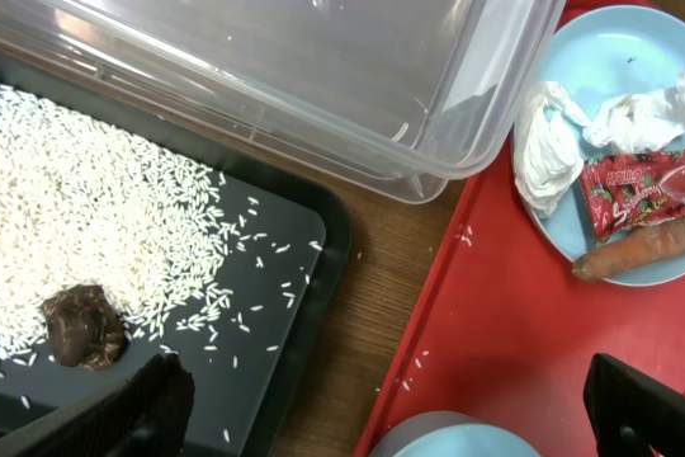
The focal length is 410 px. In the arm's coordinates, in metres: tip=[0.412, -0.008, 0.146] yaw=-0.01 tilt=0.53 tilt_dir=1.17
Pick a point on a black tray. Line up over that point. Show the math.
Black tray: at (293, 324)
Where the gripper would land: (334, 300)
Error right in the picture ≈ -0.021 m
Error up in the picture ≈ -0.016 m
Picture right, in the arm's axes = (cos(yaw), sin(yaw)) = (cos(-0.01), sin(-0.01)) = (1.000, -0.010)
Picture up, in the arm's axes = (-sin(yaw), cos(yaw)) = (0.010, 1.000)
Move = error right · picture right + error up · picture up = -0.021 · (1.000, -0.010) + (-0.016) · (0.010, 1.000) = (-0.021, -0.016) m
Goal = tip + move = (0.412, -0.008) + (-0.021, -0.016) = (0.391, -0.024) m
Length of the move = √((-0.021)² + (-0.016)²) = 0.026 m
Lined up before the move (within 0.02 m)? 0.026 ≥ 0.02, so no
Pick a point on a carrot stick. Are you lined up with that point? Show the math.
Carrot stick: at (655, 241)
Where the gripper would land: (334, 300)
Error right in the picture ≈ 0.196 m
Error up in the picture ≈ 0.033 m
Picture right, in the arm's axes = (cos(yaw), sin(yaw)) = (cos(-0.01), sin(-0.01)) = (1.000, -0.010)
Picture up, in the arm's axes = (-sin(yaw), cos(yaw)) = (0.010, 1.000)
Move = error right · picture right + error up · picture up = 0.196 · (1.000, -0.010) + 0.033 · (0.010, 1.000) = (0.196, 0.031) m
Goal = tip + move = (0.412, -0.008) + (0.196, 0.031) = (0.608, 0.023) m
Length of the move = √(0.196² + 0.031²) = 0.198 m
Lined up (within 0.02 m)? 0.198 ≥ 0.02, so no
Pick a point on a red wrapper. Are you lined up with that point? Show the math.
Red wrapper: at (655, 184)
Where the gripper would land: (334, 300)
Error right in the picture ≈ 0.203 m
Error up in the picture ≈ 0.070 m
Picture right, in the arm's axes = (cos(yaw), sin(yaw)) = (cos(-0.01), sin(-0.01)) = (1.000, -0.010)
Picture up, in the arm's axes = (-sin(yaw), cos(yaw)) = (0.010, 1.000)
Move = error right · picture right + error up · picture up = 0.203 · (1.000, -0.010) + 0.070 · (0.010, 1.000) = (0.204, 0.068) m
Goal = tip + move = (0.412, -0.008) + (0.204, 0.068) = (0.616, 0.060) m
Length of the move = √(0.204² + 0.068²) = 0.215 m
Lined up (within 0.02 m)? 0.215 ≥ 0.02, so no
